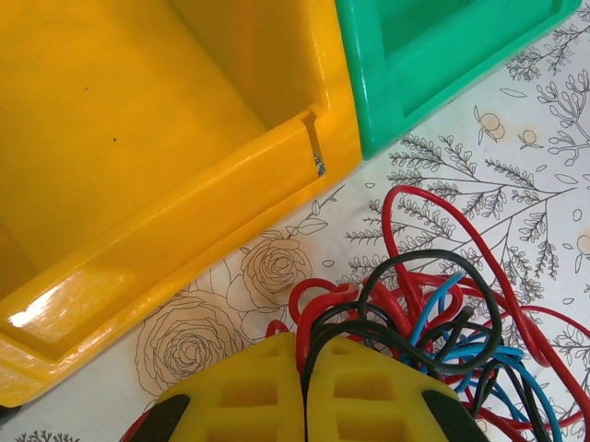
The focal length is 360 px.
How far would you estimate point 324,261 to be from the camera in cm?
14.1

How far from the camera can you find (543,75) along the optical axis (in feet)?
0.58

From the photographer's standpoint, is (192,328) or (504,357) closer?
(504,357)

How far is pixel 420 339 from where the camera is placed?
0.321 feet

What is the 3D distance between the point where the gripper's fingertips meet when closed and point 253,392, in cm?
2.5

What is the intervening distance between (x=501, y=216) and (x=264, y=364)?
0.13 meters

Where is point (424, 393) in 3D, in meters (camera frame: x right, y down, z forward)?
(0.022, 0.030, 0.062)

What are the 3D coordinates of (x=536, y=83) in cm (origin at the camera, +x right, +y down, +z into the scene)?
(11.7, -6.8, 17.5)

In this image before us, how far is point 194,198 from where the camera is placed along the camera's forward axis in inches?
3.74

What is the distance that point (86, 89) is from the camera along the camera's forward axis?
13.9 cm

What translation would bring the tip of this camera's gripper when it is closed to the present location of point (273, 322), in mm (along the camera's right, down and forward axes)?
(-11, 3, 38)

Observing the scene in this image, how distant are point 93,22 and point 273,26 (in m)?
0.10

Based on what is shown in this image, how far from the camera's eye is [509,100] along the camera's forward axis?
17.0 cm

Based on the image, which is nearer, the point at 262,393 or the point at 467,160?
the point at 262,393

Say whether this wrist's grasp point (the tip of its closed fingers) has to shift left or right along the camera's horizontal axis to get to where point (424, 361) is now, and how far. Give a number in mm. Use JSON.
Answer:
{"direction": "right", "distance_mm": 27}

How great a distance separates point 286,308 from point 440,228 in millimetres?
73

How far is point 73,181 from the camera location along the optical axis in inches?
5.13

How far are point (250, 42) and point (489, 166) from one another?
11.7 centimetres

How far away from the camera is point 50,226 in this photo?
12.6cm

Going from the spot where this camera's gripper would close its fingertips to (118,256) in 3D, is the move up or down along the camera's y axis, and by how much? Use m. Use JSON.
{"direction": "up", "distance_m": 0.026}

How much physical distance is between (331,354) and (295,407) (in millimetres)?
19

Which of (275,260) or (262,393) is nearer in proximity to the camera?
(262,393)

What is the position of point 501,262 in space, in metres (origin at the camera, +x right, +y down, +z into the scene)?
(0.087, 0.018, 0.151)

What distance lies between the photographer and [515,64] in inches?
6.90

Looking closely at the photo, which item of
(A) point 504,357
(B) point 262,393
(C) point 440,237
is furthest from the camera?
(C) point 440,237

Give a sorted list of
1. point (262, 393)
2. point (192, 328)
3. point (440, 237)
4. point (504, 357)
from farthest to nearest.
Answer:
1. point (440, 237)
2. point (192, 328)
3. point (504, 357)
4. point (262, 393)

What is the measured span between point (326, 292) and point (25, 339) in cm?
9.2
